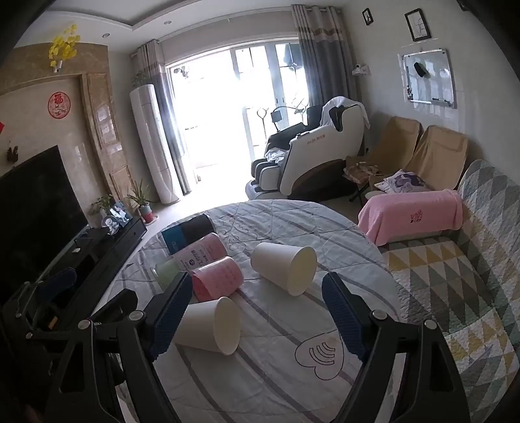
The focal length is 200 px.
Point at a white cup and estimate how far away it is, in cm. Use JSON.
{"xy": [289, 266], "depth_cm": 25.3}
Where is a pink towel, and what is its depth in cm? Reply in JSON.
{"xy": [389, 216], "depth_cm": 70.3}
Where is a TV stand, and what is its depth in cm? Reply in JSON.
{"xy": [101, 256], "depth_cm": 134.6}
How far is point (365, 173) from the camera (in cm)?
148.3
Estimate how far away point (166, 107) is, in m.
2.239
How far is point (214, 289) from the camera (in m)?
0.265
